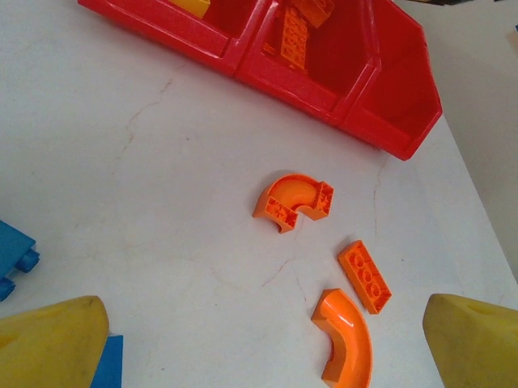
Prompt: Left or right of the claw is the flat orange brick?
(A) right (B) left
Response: (A) right

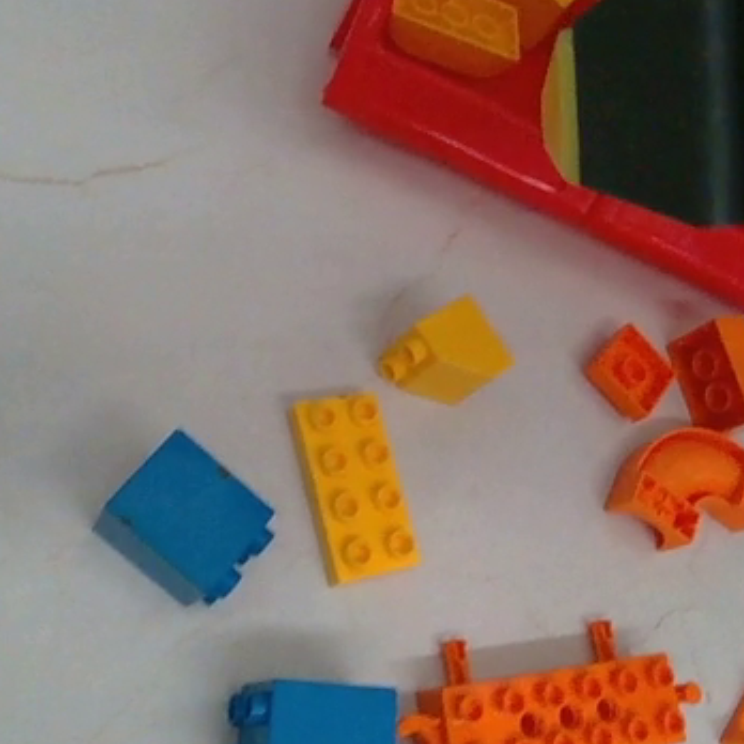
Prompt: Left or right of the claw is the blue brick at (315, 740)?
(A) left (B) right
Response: (A) left

